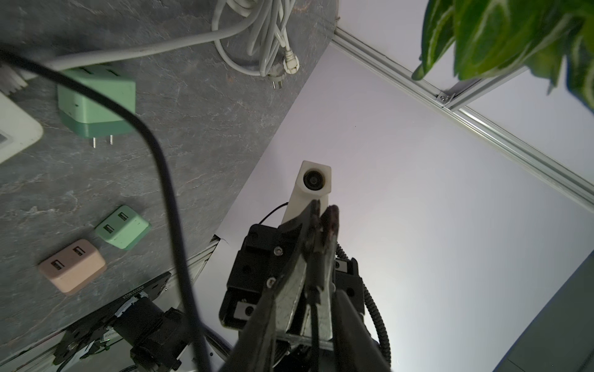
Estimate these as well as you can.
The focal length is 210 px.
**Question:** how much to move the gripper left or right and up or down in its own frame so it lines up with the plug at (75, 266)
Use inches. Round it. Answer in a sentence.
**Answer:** Move the gripper 9 inches to the left and 3 inches down.

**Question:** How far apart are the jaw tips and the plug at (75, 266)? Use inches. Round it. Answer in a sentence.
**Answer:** Distance is 11 inches.

